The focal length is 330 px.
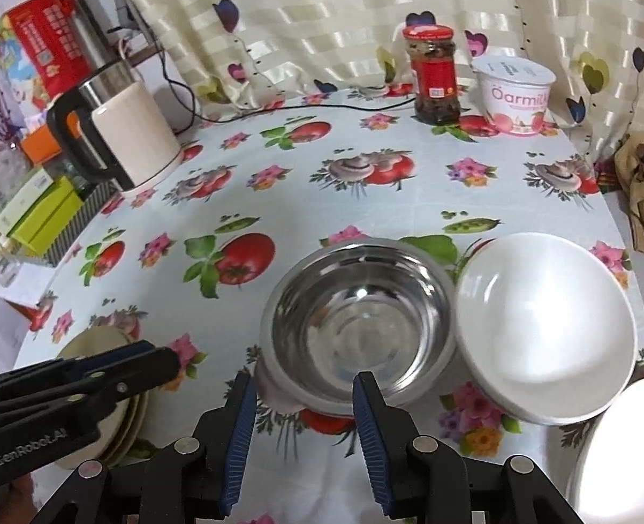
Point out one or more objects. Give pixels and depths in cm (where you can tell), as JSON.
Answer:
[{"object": "electric kettle", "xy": [126, 136], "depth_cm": 44.1}, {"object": "white bowl", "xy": [543, 329]}, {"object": "yogurt tub", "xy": [516, 96], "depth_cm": 31.2}, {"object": "steel bowl", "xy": [358, 323], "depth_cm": 24.1}, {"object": "red-lidded jar", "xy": [433, 74], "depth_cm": 34.9}]

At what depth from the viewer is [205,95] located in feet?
1.832

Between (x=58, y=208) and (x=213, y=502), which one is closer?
(x=213, y=502)

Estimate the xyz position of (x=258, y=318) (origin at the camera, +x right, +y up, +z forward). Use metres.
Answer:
(-0.053, -0.047, 0.270)

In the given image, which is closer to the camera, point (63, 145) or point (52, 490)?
point (52, 490)

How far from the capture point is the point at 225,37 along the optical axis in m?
0.479

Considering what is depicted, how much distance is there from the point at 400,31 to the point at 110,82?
461 mm

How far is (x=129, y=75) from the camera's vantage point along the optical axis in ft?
1.385

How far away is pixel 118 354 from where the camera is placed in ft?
0.527

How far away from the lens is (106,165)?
45.6cm

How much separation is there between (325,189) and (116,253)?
0.309 m

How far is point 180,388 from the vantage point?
242 millimetres

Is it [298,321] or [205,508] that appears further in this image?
[298,321]

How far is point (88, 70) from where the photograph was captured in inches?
20.56

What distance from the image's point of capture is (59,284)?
413 millimetres

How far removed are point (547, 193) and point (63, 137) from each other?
625mm

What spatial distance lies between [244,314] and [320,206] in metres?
0.140

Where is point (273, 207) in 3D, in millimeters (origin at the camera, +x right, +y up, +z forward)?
(-54, 62, 364)
